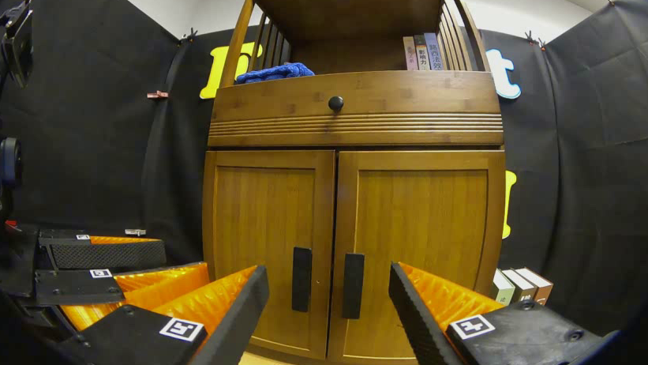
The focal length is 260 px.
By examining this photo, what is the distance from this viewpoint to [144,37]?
78.4 cm

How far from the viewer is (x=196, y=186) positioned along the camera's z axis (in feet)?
3.02

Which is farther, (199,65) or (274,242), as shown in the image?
(199,65)

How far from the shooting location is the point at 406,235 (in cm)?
36.6

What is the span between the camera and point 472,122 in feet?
1.12

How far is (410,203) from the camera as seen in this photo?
0.37 m

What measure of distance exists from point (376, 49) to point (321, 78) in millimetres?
525

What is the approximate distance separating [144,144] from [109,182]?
0.868 feet

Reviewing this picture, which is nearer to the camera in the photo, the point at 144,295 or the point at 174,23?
the point at 144,295

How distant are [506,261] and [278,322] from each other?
3.055ft

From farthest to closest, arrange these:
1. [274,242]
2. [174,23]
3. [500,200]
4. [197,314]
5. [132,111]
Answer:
[174,23] > [132,111] > [274,242] > [500,200] > [197,314]

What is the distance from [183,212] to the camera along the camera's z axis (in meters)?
0.92

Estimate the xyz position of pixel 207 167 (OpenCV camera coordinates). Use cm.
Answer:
(-23.0, -2.7, 46.1)

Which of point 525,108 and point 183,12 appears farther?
point 183,12

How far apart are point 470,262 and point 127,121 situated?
1.20 meters

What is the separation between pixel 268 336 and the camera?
0.44m

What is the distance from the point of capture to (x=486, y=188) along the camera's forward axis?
13.05 inches

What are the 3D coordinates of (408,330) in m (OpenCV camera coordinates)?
(0.040, 0.084, 0.101)

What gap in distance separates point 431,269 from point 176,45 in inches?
59.82

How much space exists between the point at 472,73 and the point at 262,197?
17.65 inches

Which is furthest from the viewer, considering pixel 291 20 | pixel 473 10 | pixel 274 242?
pixel 473 10

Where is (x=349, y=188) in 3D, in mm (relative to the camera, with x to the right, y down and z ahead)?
(39, 11, 391)

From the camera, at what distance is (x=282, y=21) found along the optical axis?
2.377ft
